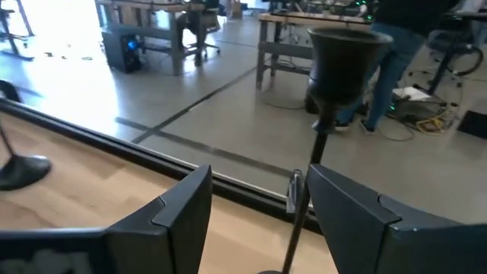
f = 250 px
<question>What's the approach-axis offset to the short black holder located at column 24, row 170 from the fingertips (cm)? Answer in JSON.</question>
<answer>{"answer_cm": 20.9}</answer>
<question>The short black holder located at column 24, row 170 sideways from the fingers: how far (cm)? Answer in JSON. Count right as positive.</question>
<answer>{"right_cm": -31.6}</answer>
